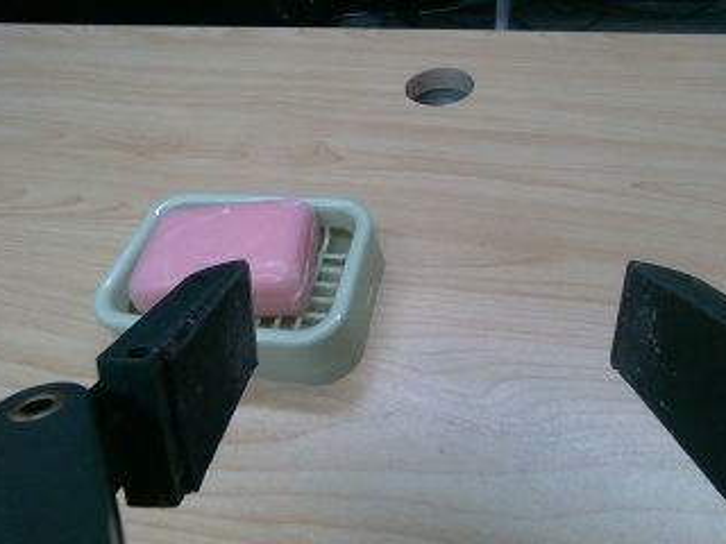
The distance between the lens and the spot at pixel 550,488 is 177 mm.
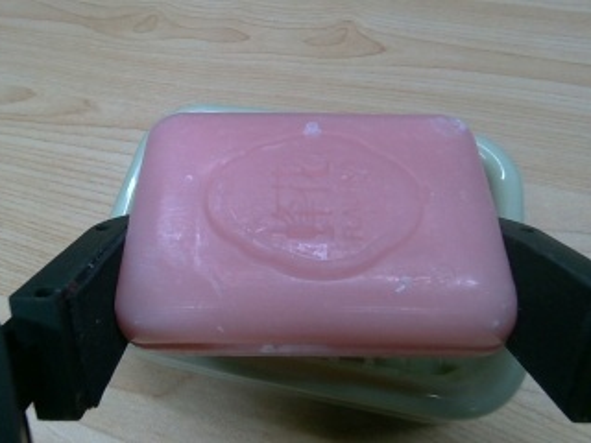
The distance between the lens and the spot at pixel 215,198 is 76 mm.
